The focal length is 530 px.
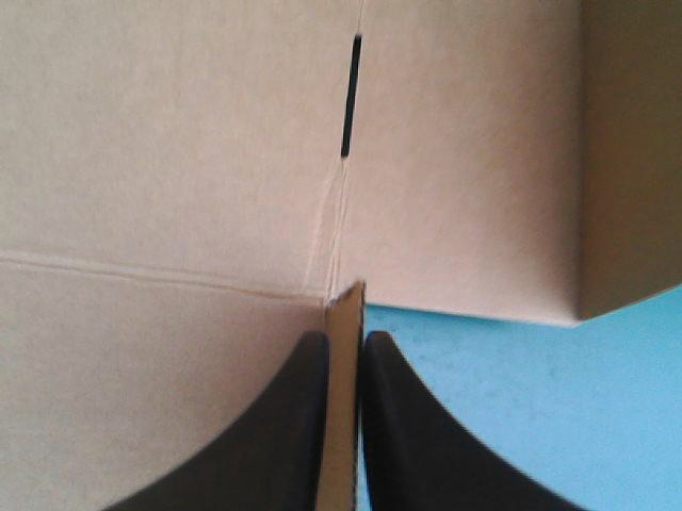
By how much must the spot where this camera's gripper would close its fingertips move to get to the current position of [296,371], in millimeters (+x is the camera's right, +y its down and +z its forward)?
(-9, -6, -25)

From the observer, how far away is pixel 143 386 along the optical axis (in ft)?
0.684

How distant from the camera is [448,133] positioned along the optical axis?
0.261 metres

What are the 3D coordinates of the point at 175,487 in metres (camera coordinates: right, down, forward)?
(-0.019, 0.030, 0.063)

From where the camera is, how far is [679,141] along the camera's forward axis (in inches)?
7.83

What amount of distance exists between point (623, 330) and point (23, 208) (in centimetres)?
27.8

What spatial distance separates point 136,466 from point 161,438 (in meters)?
0.013

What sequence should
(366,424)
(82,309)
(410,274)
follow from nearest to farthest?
(366,424) < (82,309) < (410,274)

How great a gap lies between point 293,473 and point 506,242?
21.0 cm

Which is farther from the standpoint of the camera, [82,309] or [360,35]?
[360,35]

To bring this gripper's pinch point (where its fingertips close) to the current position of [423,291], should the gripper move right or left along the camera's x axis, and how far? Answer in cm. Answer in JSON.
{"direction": "right", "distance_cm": 3.7}

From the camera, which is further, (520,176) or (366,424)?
(520,176)

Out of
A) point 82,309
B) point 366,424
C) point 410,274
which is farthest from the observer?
point 410,274

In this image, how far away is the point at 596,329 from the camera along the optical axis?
0.261 m

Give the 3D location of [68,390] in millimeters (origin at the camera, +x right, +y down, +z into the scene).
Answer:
(-103, 61, 202)

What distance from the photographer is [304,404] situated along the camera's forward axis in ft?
0.284

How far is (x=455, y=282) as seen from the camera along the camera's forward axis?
247mm

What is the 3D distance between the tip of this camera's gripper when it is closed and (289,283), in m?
0.111

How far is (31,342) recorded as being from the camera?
202mm

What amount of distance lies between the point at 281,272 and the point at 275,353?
0.115ft

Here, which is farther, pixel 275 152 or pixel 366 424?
pixel 275 152

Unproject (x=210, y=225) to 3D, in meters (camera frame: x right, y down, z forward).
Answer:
(-0.056, -0.002, 0.227)

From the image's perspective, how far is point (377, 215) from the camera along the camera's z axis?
24.6 cm

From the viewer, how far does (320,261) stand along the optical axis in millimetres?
235

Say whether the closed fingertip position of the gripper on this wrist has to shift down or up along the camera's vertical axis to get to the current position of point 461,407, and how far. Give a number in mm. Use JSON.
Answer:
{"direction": "down", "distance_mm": 47}

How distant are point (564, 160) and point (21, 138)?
0.825ft

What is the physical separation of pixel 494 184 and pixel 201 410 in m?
0.170
